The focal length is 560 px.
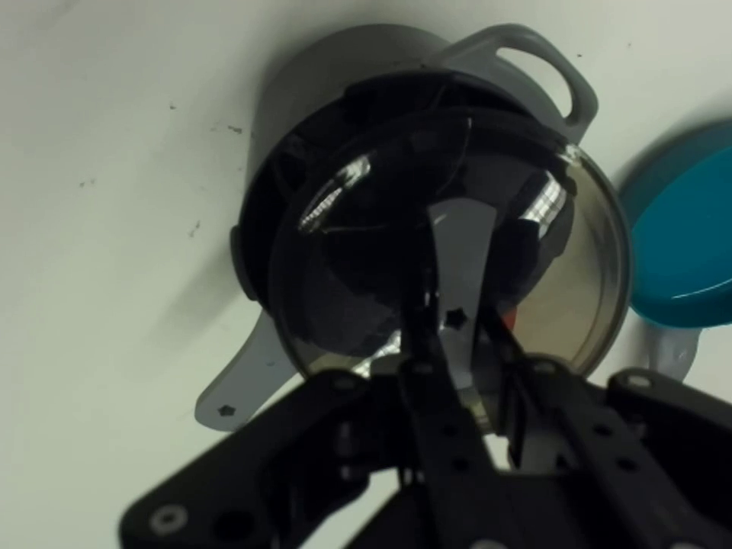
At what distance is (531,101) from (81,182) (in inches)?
7.96

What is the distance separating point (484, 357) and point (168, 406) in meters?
0.257

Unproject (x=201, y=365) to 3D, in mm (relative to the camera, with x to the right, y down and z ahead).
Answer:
(-100, 55, 334)

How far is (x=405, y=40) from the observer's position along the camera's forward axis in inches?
8.79

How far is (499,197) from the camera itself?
0.523 feet

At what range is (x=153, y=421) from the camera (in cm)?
35.9

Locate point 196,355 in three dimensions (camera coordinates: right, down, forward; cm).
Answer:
(-10.1, 4.9, 33.0)

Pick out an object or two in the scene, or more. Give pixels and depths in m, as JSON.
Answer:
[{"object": "white counter", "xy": [44, 229], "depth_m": 0.270}, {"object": "shallow round teal pan", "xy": [730, 222], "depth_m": 0.308}]

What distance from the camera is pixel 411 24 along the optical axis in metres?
0.235

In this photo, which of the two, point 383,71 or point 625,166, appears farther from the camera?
point 625,166

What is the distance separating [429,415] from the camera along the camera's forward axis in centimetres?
10.3

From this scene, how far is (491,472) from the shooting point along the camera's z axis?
0.293ft

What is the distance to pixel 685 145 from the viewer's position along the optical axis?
0.275 metres

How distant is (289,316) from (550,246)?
0.082 meters

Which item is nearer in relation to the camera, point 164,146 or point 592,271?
point 592,271

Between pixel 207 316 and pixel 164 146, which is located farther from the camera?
pixel 207 316

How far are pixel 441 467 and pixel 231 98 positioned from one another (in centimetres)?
20.1

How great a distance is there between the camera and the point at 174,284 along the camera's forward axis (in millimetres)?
298
